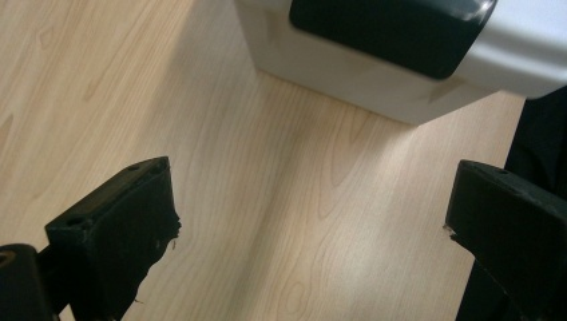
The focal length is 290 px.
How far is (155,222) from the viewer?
0.081 m

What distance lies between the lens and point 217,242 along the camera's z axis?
0.770 ft

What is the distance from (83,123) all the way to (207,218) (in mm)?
136

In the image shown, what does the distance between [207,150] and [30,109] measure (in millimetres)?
161

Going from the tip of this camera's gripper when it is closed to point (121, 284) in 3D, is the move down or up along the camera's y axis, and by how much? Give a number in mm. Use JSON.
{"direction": "down", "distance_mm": 21}

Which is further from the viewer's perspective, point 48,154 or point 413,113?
point 48,154

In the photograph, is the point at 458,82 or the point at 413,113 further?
the point at 413,113

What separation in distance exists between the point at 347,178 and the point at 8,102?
298 millimetres

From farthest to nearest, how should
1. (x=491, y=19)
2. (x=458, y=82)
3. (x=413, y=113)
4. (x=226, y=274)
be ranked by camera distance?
(x=226, y=274) > (x=413, y=113) > (x=458, y=82) > (x=491, y=19)

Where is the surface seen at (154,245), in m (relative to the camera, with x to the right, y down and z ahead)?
(-0.036, 0.024, 0.081)

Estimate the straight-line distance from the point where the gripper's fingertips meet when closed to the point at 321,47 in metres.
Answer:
0.090

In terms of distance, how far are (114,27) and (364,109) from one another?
0.232m

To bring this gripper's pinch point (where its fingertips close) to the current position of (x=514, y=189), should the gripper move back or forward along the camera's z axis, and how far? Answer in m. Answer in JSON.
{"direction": "back", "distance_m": 0.043}

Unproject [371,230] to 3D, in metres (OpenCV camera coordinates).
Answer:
(0.070, 0.056, 0.232)

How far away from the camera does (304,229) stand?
23.4 cm

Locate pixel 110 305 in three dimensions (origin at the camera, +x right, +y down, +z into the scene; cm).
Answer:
(-3.8, 3.2, 6.3)

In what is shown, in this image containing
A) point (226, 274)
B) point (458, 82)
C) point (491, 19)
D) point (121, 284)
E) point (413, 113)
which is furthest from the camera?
point (226, 274)

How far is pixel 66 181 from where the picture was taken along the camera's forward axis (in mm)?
242

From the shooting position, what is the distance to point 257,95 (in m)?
0.248

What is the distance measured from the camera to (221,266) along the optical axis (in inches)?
9.15

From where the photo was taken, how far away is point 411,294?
0.226 metres

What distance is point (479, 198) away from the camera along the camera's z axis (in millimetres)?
81

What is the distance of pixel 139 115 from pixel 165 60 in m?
0.053

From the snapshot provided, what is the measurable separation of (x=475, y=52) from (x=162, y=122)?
22.4 centimetres

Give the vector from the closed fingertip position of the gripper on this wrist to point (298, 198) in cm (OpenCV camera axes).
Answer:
(0.3, 2.3, 12.4)

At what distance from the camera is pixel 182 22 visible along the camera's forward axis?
25.7 centimetres

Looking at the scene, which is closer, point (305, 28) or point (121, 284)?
point (121, 284)
